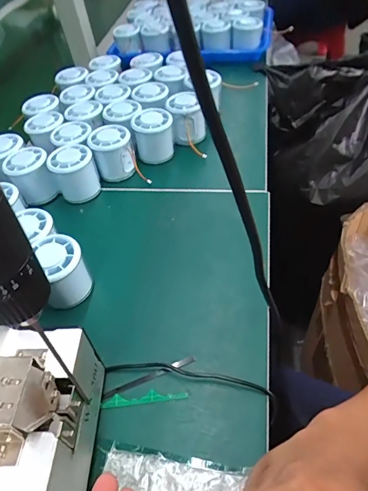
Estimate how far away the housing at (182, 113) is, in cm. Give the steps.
Endpoints: (182, 91), (196, 144)
Real size: about 8.1 cm
Apparent size = sqrt((196 - 182)^2 + (144 - 91)^2) = 55 px
Focal length: about 370 px
Depth = focal length * real size / apparent size = 370 * 8.1 / 55 = 54.5 cm
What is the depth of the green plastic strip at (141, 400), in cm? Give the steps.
Endpoints: (101, 403), (187, 393)
Real size: about 7.4 cm
Apparent size = sqrt((187 - 101)^2 + (403 - 393)^2) = 87 px
Depth = focal length * real size / apparent size = 370 * 7.4 / 87 = 31.5 cm
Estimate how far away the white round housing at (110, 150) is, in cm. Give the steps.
Endpoints: (110, 124), (110, 182)
Real size: about 8.0 cm
Apparent size = 182 - 124 = 58 px
Depth = focal length * real size / apparent size = 370 * 8.0 / 58 = 51.0 cm
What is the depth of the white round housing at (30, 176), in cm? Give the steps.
Endpoints: (18, 150), (46, 204)
Real size: about 8.0 cm
Apparent size = sqrt((46 - 18)^2 + (204 - 150)^2) = 61 px
Depth = focal length * real size / apparent size = 370 * 8.0 / 61 = 48.5 cm
